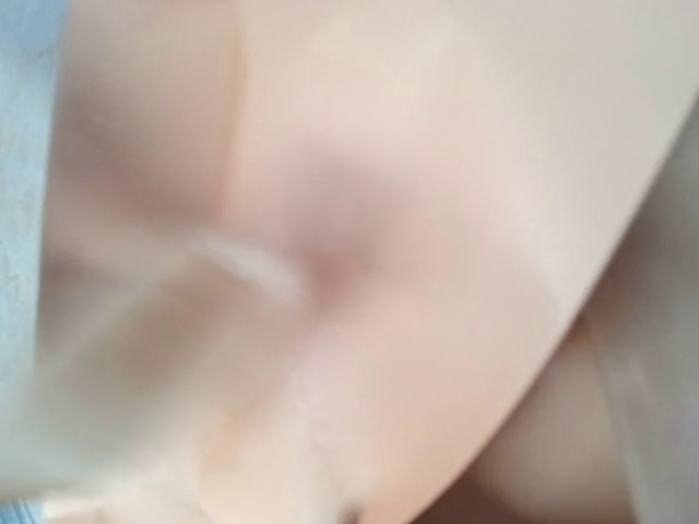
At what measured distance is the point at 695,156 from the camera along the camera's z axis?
0.345 feet

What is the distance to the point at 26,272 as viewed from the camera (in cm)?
32.4

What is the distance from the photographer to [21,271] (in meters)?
0.33

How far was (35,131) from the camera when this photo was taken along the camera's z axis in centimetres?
32.8

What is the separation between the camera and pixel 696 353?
10.4 cm

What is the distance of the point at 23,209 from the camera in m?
0.33
